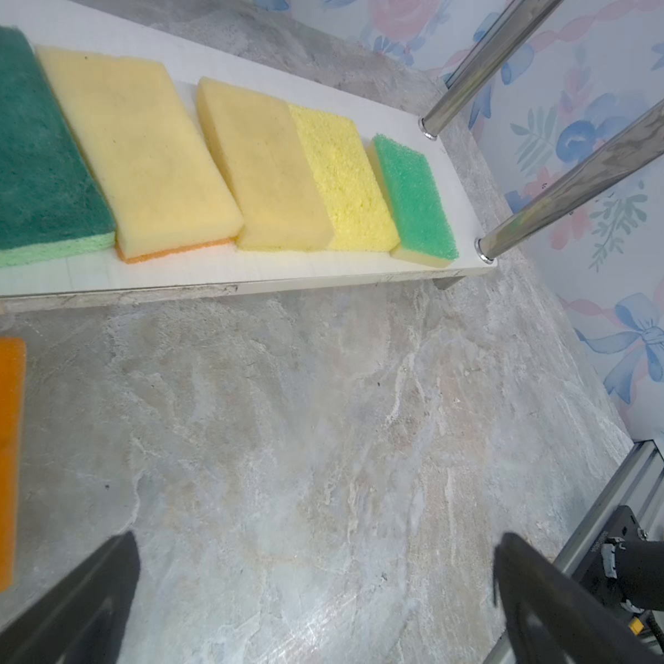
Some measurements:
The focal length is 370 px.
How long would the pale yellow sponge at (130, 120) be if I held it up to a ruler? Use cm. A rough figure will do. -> It measures roughly 12 centimeters.
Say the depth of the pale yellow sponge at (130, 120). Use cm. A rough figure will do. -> The depth is 21 centimeters.
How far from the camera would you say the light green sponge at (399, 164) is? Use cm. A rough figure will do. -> The camera is 35 centimeters from the light green sponge at (399, 164).
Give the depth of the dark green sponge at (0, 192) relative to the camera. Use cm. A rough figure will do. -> 16 centimeters from the camera.
